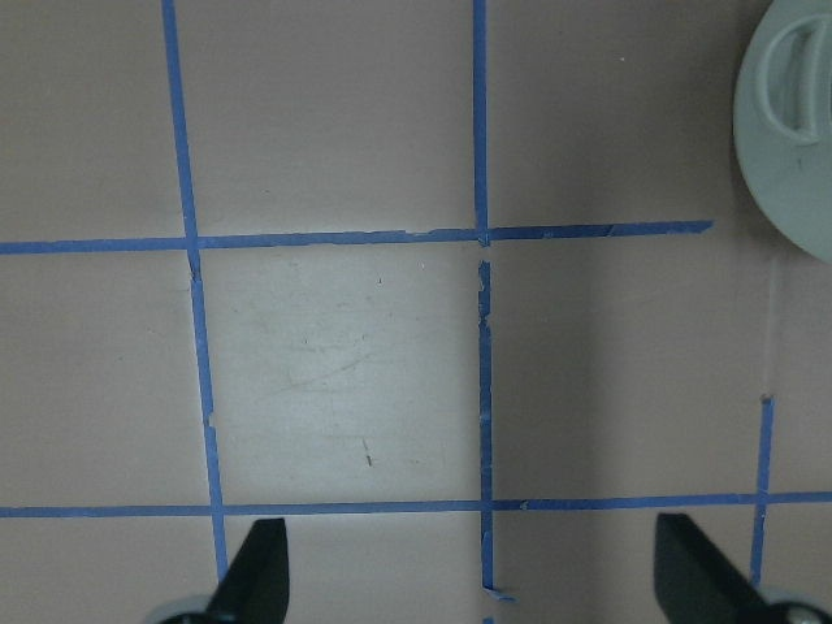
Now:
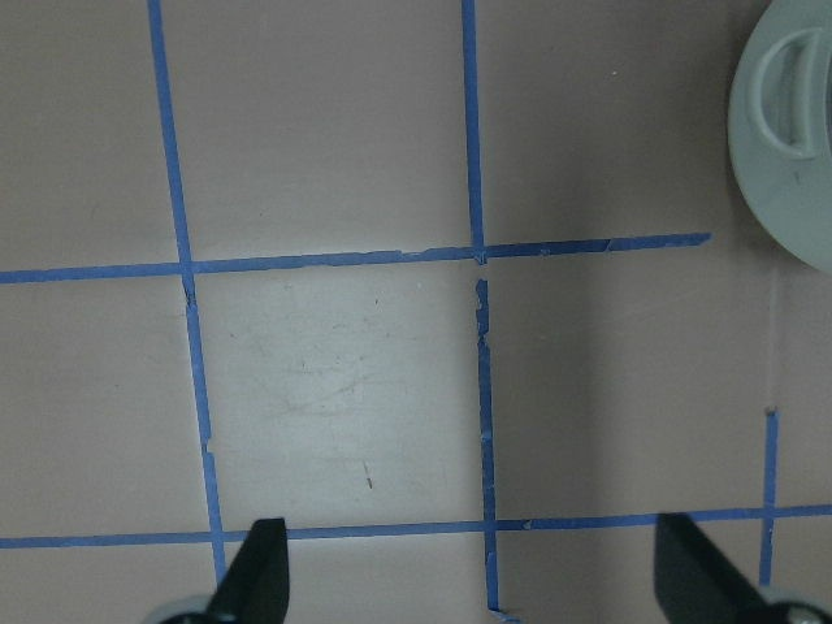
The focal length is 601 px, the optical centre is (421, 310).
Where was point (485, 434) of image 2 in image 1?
[484, 415]
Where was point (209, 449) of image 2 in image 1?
[211, 423]
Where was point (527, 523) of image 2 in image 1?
[523, 503]
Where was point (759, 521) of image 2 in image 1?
[752, 507]
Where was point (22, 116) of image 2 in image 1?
[32, 87]
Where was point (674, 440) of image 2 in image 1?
[670, 424]
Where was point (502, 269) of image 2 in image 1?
[505, 252]
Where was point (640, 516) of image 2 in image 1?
[635, 499]
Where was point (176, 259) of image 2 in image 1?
[181, 234]
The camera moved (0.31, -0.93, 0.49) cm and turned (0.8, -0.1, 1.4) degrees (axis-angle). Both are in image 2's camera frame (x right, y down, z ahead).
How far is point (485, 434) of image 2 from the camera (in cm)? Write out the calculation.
Match in image 1: (484, 415)
Lens distortion: small
Corrected for the turn = (484, 415) rotated by (-0.8, 0.1, -1.4) degrees = (488, 422)
Disparity in y = 422 − 434 = -12 px
Pixels from centre = 422 − 310 = 112 px
Depth = (focal length × move down − pixels from centre × move ahead) ÷ disparity = (601 × (-0.93) − 112 × 0.49) ÷ (-12) = (-558.93 − 54.88) ÷ (-12) = -613.81 ÷ (-12) = 51.2 cm
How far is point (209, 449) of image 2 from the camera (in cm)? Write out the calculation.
Match in image 1: (211, 423)
Lens distortion: small
Corrected for the turn = (211, 423) rotated by (-0.8, 0.1, -1.4) degrees = (215, 437)
Disparity in y = 437 − 449 = -12 px
Pixels from centre = 437 − 310 = 127 px
Depth = (focal length × move down − pixels from centre × move ahead) ÷ disparity = (601 × (-0.93) − 127 × 0.49) ÷ (-12) = (-558.93 − 62.23) ÷ (-12) = -621.16 ÷ (-12) = 51.8 cm
